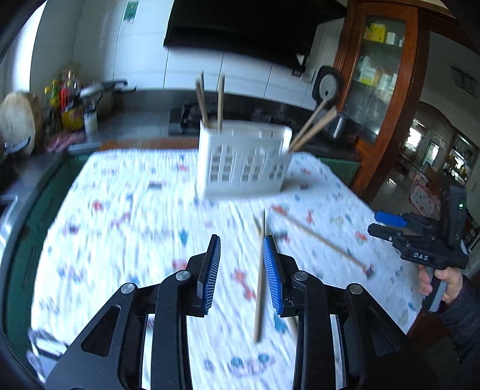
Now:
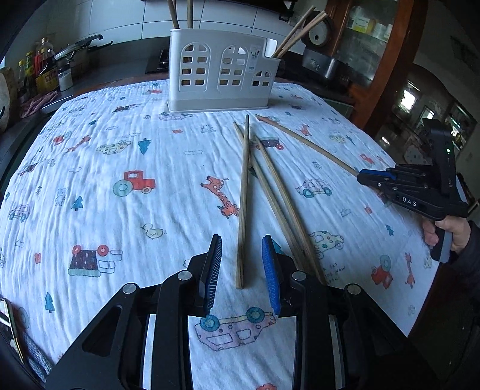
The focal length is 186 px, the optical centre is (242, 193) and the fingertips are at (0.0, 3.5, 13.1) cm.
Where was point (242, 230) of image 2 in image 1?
[258, 307]
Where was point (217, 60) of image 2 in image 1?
[241, 160]
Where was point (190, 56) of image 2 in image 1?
[219, 156]
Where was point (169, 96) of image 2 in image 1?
[198, 180]
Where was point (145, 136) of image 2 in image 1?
[183, 225]
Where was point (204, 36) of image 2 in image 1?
[231, 140]
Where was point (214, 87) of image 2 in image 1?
[238, 183]
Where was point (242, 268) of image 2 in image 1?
[257, 331]
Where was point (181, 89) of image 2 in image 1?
[209, 183]
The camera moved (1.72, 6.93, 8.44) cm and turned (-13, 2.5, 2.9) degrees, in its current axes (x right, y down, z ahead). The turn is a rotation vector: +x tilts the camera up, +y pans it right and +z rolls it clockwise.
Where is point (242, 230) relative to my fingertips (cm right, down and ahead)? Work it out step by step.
Same point in image 1: (258, 307)
Lens distortion: too large to triangulate
Depth: about 15.3 cm
Right of the camera = (x - centre x) * depth / focal length = (242 - 242) * 15.3 / 186 = 0.0 cm
Down from the camera = (y - centre y) * depth / focal length = (230 - 193) * 15.3 / 186 = 3.0 cm
From the fingertips = (right, down, depth) - fingertips = (0.0, 3.0, 15.3) - (0.0, 3.5, 13.1) = (0.0, -0.5, 2.2) cm
Between the fingers? no
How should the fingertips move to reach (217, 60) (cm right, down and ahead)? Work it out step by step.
Same point in image 1: (241, 160)
Lens distortion: too large to triangulate
Depth: about 22.5 cm
Right of the camera: about -3.7 cm
Down from the camera: about -20.2 cm
From the fingertips = (right, down, depth) - fingertips = (-3.7, -20.2, 22.5) - (0.0, 3.5, 13.1) = (-3.7, -23.7, 9.4) cm
Between the fingers? no
